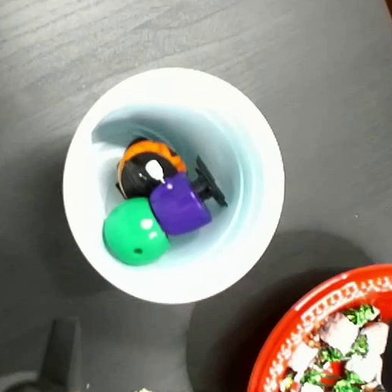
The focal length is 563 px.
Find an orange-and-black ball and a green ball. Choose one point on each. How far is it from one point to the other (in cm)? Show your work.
Orange-and-black ball: at (142, 174), depth ≈ 28.0 cm
Green ball: at (134, 230), depth ≈ 27.4 cm
Offset in the image plane ≈ 2.9 cm
Depth offset = 28.0 - 27.4 = 0.6 cm
Straight-line distance = √(offset in the image plane² + depth offset²) = √(2.9² + 0.6²) = 3.0 cm
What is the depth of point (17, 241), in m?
0.343
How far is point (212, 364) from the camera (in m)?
0.384
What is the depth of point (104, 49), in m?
0.333
